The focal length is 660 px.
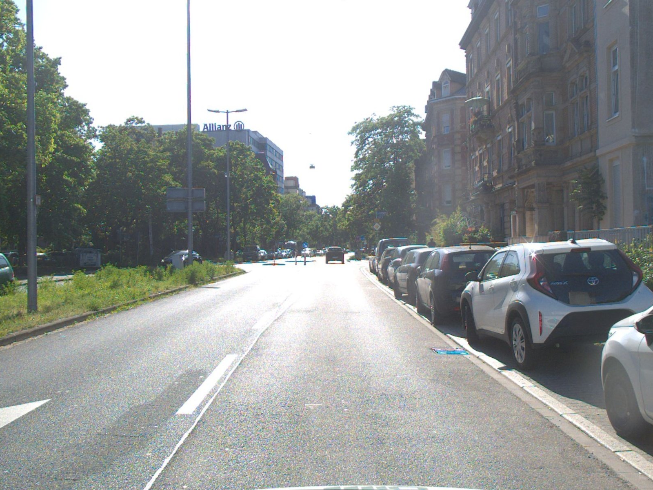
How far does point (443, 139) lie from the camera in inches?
2664

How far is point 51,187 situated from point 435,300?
40.3m

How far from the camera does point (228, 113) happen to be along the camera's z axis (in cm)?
3851

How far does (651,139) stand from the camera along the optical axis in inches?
804

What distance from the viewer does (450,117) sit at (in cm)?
6683

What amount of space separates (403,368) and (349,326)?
13.9ft

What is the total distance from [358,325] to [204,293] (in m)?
10.1

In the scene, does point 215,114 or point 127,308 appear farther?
point 215,114

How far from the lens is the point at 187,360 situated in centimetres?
887

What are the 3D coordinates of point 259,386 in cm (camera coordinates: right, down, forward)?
(-75, 150, 733)

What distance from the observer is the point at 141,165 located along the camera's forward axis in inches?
2330

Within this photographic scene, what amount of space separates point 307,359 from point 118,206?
51.6 m

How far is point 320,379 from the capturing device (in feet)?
25.2

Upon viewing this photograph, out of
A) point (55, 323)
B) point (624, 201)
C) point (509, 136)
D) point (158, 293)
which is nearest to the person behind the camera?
point (55, 323)

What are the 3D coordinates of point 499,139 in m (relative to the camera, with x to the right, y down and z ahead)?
(10.38, -6.04, 39.29)

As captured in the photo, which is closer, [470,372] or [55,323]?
[470,372]

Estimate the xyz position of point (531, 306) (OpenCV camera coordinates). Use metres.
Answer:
(2.47, 0.71, 7.89)

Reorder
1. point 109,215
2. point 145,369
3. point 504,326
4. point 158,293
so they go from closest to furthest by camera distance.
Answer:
point 145,369, point 504,326, point 158,293, point 109,215

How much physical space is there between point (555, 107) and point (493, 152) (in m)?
13.4

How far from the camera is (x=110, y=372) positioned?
8.09 m

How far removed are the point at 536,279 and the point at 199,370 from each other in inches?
170

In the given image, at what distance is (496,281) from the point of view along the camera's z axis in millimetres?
9371

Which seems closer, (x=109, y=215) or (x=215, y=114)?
(x=215, y=114)
